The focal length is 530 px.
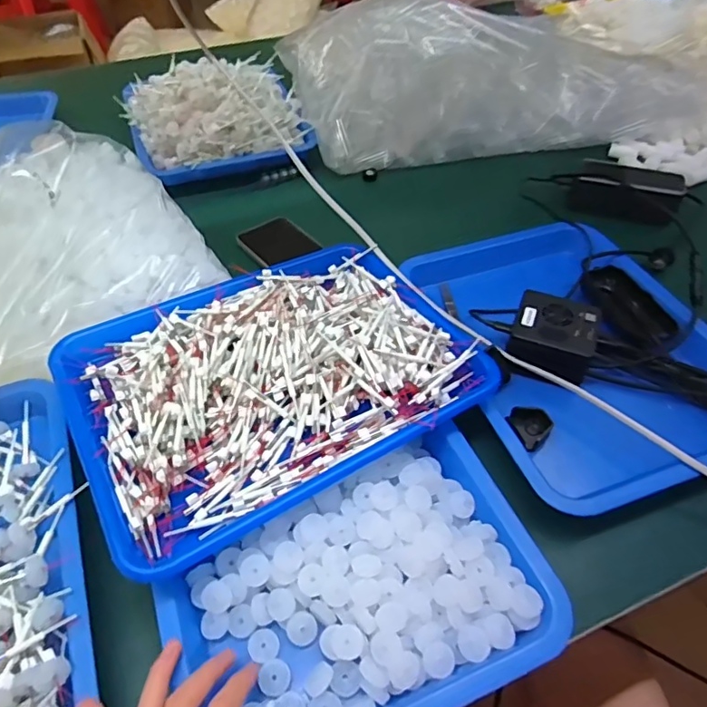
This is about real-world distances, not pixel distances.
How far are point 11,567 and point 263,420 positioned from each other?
0.693ft

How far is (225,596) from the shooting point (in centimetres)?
36.4

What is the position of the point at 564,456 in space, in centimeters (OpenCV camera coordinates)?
(19.7, 9.6, 49.4)

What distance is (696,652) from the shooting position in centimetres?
108.2

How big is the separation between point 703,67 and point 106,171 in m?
0.882

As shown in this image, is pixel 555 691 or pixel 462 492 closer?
pixel 462 492

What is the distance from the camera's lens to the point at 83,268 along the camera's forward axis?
509 mm

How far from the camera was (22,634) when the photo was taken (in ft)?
1.112

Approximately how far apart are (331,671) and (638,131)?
2.808 ft

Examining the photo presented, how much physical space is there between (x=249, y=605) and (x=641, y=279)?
1.711ft

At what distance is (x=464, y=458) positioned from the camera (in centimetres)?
43.5

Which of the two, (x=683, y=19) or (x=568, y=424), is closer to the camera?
(x=568, y=424)

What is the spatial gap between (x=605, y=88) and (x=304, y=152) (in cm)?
45.3

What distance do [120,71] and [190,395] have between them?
87.31 inches

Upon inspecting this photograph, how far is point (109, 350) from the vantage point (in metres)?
0.474

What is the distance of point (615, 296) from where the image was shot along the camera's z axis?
1.978ft

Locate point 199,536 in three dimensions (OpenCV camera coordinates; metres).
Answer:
(-0.110, 0.131, 0.375)

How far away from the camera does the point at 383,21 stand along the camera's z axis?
0.793m

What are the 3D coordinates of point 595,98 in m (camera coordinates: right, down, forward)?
(0.357, -0.377, 0.788)

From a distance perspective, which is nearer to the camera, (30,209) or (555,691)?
(30,209)

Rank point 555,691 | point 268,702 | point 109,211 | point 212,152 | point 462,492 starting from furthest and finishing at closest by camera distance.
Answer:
point 212,152
point 555,691
point 109,211
point 462,492
point 268,702

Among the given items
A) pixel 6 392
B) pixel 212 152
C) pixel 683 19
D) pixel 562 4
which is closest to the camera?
pixel 6 392

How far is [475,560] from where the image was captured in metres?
0.384
